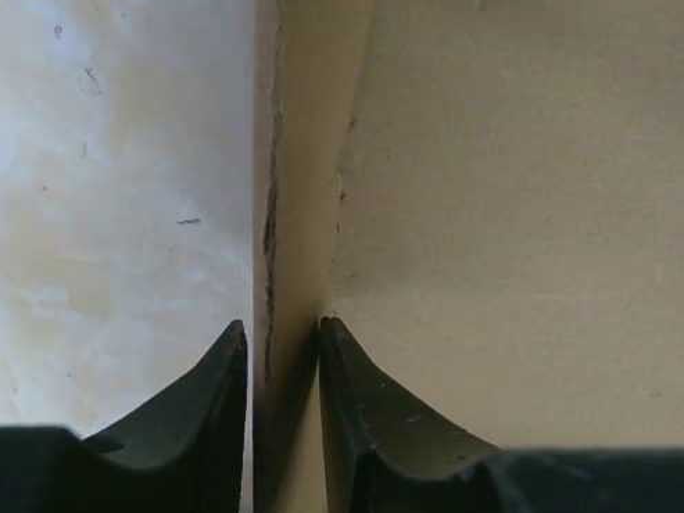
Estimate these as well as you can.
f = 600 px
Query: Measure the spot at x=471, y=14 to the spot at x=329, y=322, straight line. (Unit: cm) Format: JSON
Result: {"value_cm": 7.3}
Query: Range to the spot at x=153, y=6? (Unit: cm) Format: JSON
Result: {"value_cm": 13.3}
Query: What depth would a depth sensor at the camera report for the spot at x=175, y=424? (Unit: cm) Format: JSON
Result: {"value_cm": 8.1}
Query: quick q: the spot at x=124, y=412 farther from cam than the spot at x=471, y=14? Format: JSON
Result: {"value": true}
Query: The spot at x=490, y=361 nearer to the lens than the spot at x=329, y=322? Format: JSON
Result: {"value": false}
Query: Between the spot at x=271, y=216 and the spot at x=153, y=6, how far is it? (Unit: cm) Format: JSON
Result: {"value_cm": 6.2}
